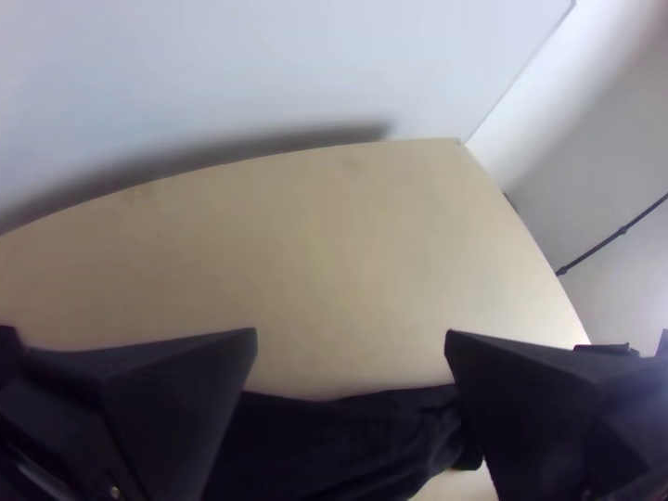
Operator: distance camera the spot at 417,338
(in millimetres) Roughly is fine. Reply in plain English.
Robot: In camera coordinates, the spot at 417,338 has a depth of 367 millimeters.
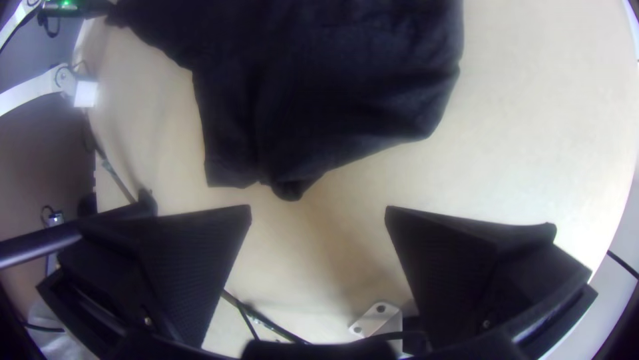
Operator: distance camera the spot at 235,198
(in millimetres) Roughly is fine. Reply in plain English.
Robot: In camera coordinates, the spot at 235,198 has a depth of 200 millimeters.
